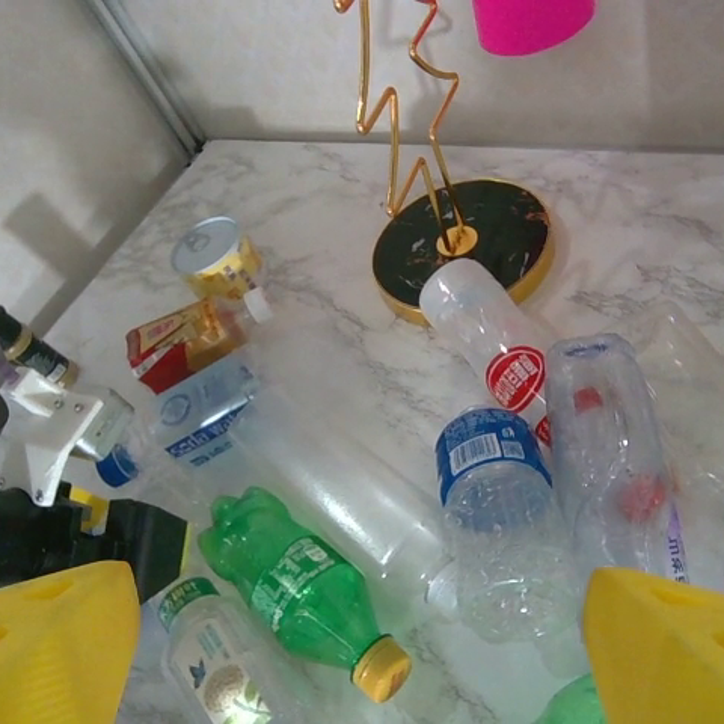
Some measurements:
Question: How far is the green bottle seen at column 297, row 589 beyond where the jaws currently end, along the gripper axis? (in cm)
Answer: 18.2 centimetres more.

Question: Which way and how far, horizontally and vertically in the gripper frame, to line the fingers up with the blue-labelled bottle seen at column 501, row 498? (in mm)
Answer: Move 75 millimetres to the right and 126 millimetres down.

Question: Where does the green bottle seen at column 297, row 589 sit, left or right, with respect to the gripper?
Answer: Easy: left.

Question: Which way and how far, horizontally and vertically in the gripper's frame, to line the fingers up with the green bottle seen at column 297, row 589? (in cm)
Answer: In the tool frame, pointing the fingers straight at the green bottle seen at column 297, row 589 calls for a shift of 3.6 centimetres to the left and 18.2 centimetres down.

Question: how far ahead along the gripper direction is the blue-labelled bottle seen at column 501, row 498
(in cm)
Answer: Roughly 19.3 centimetres.

